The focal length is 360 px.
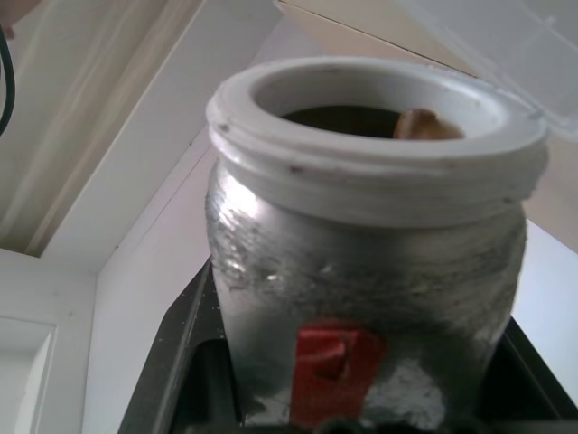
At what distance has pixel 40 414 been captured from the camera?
860mm

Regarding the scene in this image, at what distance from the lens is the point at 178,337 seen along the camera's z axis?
6.0cm

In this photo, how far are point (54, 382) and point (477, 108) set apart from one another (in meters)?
1.168

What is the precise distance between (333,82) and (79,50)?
1.011m

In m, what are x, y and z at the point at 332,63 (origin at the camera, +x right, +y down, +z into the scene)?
(0.008, -0.028, 0.064)

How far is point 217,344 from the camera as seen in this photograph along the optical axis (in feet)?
0.197

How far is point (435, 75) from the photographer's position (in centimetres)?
6.3

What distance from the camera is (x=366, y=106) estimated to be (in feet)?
0.219

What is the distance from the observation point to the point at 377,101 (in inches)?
2.60

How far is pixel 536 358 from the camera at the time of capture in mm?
63

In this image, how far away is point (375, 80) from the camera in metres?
0.064

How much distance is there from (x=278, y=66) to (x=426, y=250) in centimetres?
4.0

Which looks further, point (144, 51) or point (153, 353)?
point (144, 51)

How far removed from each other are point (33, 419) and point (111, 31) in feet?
3.148

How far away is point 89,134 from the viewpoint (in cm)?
95.8

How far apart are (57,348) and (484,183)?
1199 mm

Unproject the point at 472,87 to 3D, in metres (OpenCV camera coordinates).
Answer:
(0.032, -0.023, 0.062)

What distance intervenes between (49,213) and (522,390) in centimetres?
126.5

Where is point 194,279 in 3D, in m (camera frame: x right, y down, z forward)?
(-0.020, 0.013, 0.073)

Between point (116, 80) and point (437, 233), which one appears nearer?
point (437, 233)

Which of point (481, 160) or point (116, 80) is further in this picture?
point (116, 80)
